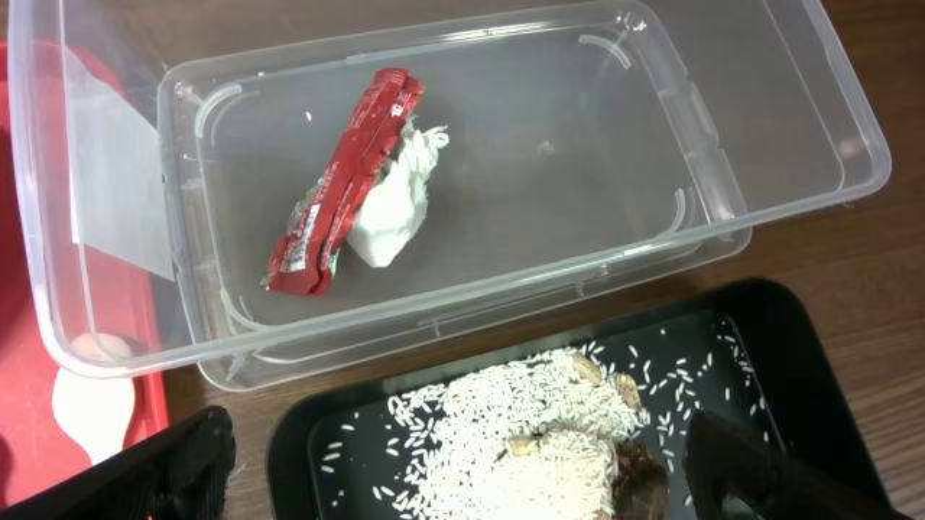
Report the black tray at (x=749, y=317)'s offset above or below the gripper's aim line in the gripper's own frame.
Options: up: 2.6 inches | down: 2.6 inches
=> down: 2.6 inches
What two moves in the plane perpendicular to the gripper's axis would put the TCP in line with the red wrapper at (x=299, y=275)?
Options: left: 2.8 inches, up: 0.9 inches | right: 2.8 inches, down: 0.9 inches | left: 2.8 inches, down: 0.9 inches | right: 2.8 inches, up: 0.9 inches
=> left: 2.8 inches, down: 0.9 inches
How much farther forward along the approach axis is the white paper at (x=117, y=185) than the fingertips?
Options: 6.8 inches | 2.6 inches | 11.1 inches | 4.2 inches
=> 4.2 inches
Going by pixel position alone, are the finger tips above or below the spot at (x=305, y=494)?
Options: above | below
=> above
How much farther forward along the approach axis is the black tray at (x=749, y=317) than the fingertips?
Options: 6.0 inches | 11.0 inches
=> 6.0 inches
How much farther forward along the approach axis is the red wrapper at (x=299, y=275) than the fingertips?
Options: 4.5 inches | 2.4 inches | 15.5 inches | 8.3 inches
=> 4.5 inches
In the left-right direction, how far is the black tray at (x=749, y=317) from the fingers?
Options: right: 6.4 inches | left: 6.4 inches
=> right: 6.4 inches
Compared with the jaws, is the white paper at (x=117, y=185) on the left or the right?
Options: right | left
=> left
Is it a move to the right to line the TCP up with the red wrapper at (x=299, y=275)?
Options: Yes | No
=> No
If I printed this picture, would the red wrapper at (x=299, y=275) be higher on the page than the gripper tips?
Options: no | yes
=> yes
